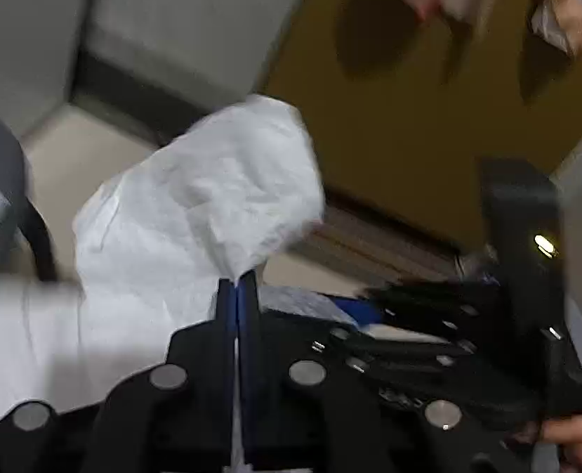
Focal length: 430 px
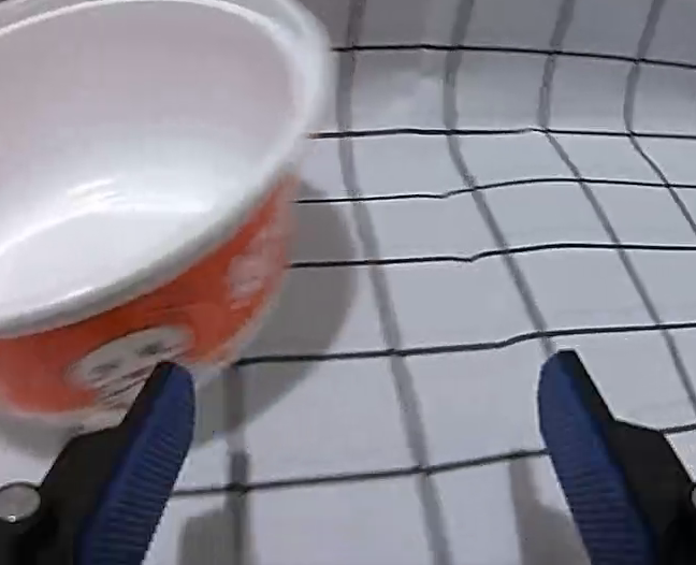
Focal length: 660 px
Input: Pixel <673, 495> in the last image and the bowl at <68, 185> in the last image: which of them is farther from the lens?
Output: the bowl at <68, 185> in the last image
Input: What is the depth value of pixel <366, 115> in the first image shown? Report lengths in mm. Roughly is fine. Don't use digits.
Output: eight hundred eighty-nine millimetres
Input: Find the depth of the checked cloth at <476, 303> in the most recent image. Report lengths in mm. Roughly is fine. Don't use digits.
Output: two hundred ten millimetres
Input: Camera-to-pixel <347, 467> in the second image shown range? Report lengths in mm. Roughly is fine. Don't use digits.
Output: one hundred seventy millimetres
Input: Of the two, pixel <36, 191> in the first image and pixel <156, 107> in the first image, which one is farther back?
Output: pixel <156, 107> in the first image
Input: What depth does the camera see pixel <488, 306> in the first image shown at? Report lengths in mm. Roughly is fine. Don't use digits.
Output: two hundred seventeen millimetres
